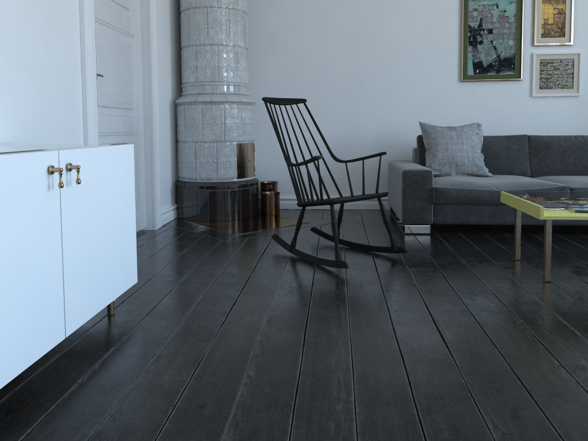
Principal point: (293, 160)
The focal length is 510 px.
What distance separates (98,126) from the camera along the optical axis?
319cm

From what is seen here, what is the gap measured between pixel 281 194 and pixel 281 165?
0.95 ft

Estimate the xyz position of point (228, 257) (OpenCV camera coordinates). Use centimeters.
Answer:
(-41, 60, 312)

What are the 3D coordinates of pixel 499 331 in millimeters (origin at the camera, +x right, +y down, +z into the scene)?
(802, 666, 1970)

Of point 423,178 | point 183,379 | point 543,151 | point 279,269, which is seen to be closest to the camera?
point 183,379

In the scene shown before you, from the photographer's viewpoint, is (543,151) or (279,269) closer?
(279,269)

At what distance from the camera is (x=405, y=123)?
15.8 feet

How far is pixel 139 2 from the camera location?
3.85m

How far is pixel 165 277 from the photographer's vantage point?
272 cm

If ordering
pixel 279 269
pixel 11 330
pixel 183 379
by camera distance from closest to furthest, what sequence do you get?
pixel 11 330 → pixel 183 379 → pixel 279 269

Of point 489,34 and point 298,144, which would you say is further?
point 489,34

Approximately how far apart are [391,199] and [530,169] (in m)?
1.22

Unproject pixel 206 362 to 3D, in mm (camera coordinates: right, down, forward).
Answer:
(-300, 691, 1731)

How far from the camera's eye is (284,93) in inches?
193

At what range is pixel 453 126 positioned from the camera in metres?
4.79

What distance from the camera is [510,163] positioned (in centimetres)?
434

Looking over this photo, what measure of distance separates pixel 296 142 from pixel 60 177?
3457 mm

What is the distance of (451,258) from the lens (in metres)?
3.06

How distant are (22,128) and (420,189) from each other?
2.60 meters

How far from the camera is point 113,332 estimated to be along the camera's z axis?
1.98 m

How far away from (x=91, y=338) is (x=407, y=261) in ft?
5.91

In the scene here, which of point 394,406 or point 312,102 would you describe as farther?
point 312,102

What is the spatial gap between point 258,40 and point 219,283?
291 cm
